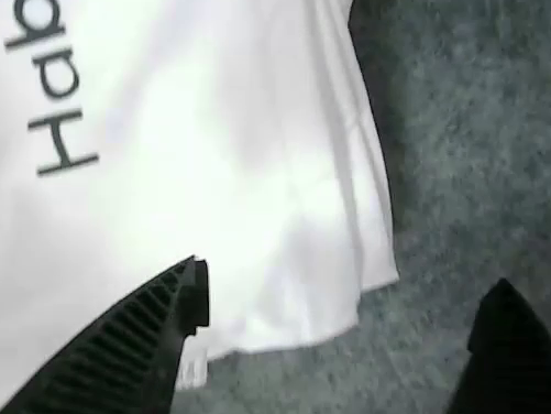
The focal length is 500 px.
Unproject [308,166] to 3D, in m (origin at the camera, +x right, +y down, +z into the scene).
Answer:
(0.010, -0.013, 0.160)

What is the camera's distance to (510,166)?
0.523 ft

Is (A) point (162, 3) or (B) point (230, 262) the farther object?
(B) point (230, 262)

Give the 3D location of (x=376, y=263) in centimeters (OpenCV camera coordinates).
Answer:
(3.4, 1.9, 17.2)

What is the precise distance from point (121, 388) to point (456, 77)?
12.3 centimetres

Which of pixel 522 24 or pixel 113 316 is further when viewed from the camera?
pixel 522 24

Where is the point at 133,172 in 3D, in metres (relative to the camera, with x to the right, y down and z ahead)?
(-0.047, -0.011, 0.161)

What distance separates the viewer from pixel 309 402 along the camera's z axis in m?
0.194

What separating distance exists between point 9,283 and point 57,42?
3.59 inches

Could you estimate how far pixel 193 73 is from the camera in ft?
0.487

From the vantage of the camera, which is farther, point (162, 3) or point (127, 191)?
point (127, 191)

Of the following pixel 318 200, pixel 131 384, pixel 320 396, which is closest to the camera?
pixel 131 384

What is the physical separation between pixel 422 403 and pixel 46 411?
15.1 cm

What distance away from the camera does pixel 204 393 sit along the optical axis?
19.5 centimetres

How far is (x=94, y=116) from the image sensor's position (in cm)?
15.5

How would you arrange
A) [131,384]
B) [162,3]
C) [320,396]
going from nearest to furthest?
[131,384] → [162,3] → [320,396]

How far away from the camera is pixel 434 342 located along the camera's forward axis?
0.183m

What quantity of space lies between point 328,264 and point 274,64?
0.227 feet

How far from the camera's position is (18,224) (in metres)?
0.171

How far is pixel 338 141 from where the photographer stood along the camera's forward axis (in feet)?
0.513

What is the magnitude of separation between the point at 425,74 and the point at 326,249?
0.205 ft

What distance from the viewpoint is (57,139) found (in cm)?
15.8

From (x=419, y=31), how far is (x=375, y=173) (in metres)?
0.043
